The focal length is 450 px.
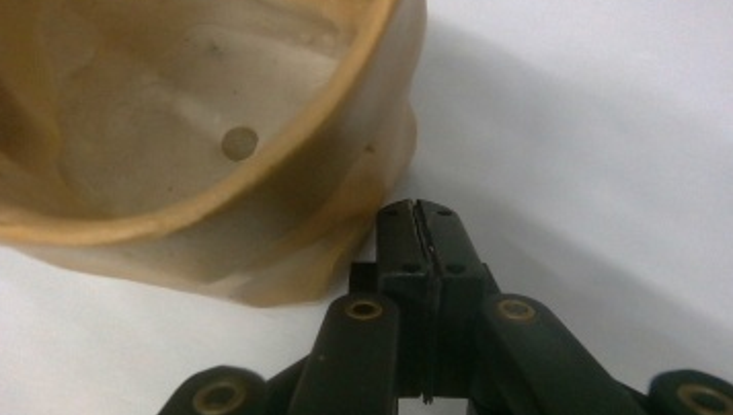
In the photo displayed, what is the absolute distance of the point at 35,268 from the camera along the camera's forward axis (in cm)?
11.8

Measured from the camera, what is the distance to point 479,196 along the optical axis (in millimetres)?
115

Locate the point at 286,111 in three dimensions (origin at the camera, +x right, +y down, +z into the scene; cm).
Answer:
(-1.9, -2.3, 10.7)

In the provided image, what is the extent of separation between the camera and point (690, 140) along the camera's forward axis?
115 mm

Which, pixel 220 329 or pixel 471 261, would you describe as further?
pixel 220 329

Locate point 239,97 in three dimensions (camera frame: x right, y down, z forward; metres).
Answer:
(-0.031, -0.027, 0.109)

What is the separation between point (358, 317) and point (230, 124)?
63 millimetres

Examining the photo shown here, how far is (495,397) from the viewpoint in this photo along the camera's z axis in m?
0.069

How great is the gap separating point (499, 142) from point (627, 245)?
0.132 feet

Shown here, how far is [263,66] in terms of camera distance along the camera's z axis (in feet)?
0.357

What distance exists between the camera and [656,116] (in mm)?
118

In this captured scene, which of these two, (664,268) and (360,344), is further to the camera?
(664,268)

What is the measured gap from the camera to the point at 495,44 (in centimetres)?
12.8

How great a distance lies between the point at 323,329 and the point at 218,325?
0.058 m

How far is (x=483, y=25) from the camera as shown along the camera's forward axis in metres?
0.130

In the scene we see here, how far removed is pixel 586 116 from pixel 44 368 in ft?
0.504

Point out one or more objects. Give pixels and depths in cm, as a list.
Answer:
- pouch [189,132]: 10.6 cm
